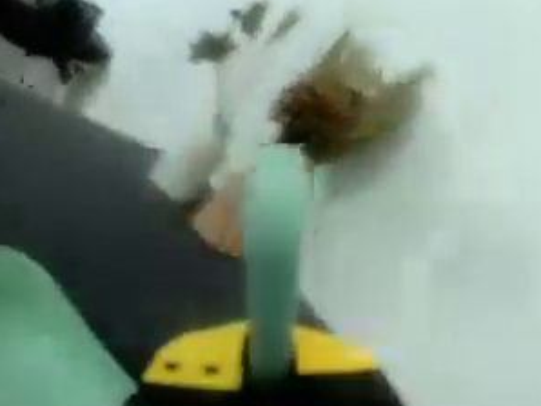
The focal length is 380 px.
<question>Find the real distance, not the image one, between pixel [363, 341] and the broom handle seen at [276, 254]. Report lengths in centimeters. Tell me briefly.</question>
<answer>Around 48.2 cm.</answer>
<question>Compute the norm of the vector from pixel [452, 236] to pixel [527, 48]. Report lengths in centimeters. Tell me briefly.</question>
<answer>Close to 29.8 cm.</answer>
<question>Of the two, the broom handle seen at [276, 254] and pixel [452, 236], which is closest to the camera? Tell me briefly.</question>
<answer>The broom handle seen at [276, 254], by the look of it.</answer>
<question>Pixel [454, 183] — depth, in centimeters? Tell me briefly.</question>
<answer>It's 47.0 cm away.</answer>
<question>Can you tell how far pixel [400, 272] is from the camera, in centimeters? Tell me briefly.</question>
<answer>Estimated at 49.0 cm.</answer>
